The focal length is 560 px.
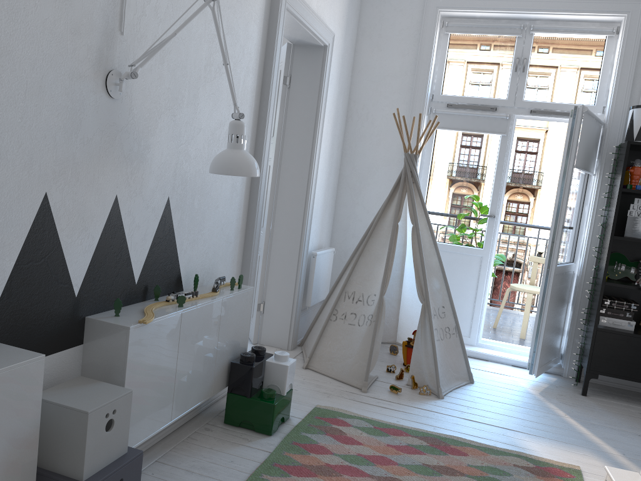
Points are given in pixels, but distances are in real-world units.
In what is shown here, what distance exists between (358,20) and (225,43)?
8.52ft

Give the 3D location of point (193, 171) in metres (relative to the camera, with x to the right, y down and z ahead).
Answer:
(-0.54, -0.31, 2.37)

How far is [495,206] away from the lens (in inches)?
168

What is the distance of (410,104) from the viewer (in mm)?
4287

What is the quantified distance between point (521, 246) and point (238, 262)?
24.2m

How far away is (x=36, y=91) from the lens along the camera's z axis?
1527mm

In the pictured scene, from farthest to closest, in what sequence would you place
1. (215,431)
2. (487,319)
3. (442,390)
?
(487,319) > (442,390) > (215,431)

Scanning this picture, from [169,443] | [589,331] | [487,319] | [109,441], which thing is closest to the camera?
[109,441]

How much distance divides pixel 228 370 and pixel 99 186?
112 centimetres

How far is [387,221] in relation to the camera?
144 inches

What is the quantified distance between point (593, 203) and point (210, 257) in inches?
111

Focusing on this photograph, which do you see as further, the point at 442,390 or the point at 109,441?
the point at 442,390

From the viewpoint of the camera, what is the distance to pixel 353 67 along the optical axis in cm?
440

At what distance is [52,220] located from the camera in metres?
1.65

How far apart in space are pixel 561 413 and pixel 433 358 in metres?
0.81

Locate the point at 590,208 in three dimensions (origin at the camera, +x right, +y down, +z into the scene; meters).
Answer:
(1.92, -0.26, 3.95)

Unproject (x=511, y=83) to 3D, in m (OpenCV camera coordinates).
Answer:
(1.43, -1.21, 4.17)

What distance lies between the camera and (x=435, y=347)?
11.0 ft

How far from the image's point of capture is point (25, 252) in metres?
1.57

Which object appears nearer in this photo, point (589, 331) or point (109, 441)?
point (109, 441)

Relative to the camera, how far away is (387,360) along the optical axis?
12.8ft

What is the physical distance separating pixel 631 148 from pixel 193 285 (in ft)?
9.84

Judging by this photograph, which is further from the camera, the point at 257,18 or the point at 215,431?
the point at 257,18
